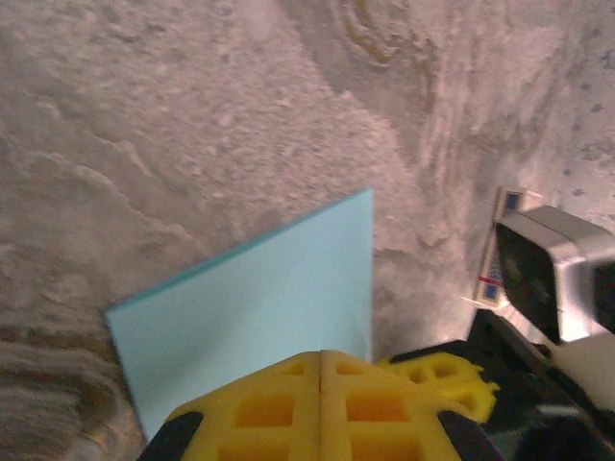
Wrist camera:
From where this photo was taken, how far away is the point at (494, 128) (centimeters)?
Depth: 23.5 cm.
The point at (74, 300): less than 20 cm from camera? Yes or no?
Yes
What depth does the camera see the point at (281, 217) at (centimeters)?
Roughly 11.0 cm from the viewpoint.
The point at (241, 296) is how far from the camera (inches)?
Roughly 4.1 in.
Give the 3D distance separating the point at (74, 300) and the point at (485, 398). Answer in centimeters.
My estimate is 14.2 cm.
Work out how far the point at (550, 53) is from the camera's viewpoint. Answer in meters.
About 0.298 m.
